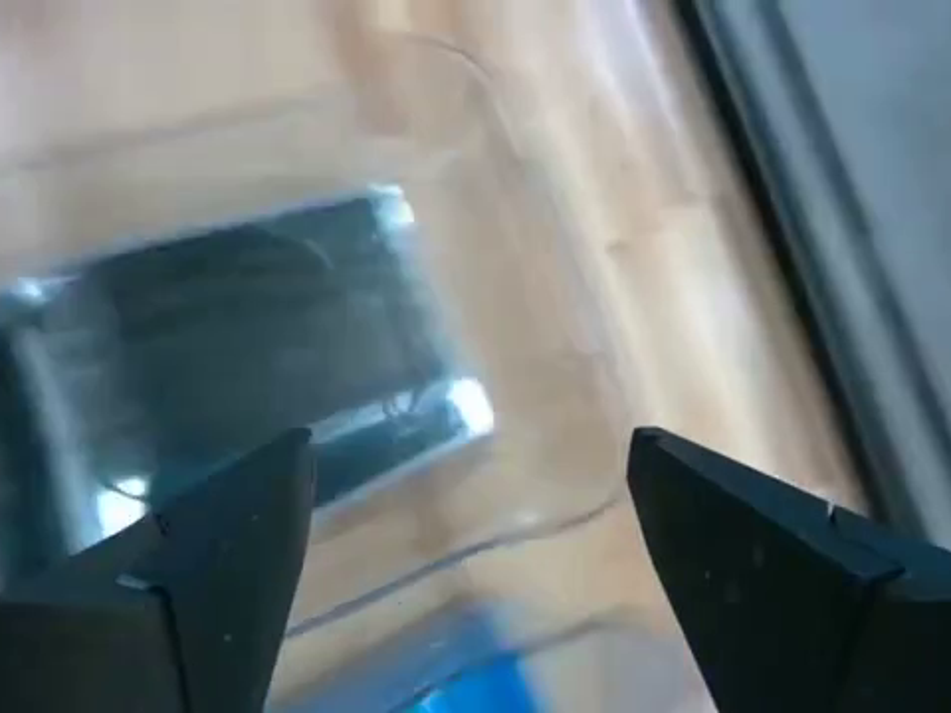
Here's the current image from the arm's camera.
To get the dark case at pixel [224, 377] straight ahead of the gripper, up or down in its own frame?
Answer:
down
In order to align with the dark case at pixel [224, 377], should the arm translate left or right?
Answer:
left
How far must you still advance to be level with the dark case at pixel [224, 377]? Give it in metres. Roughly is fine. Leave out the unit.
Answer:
0.16
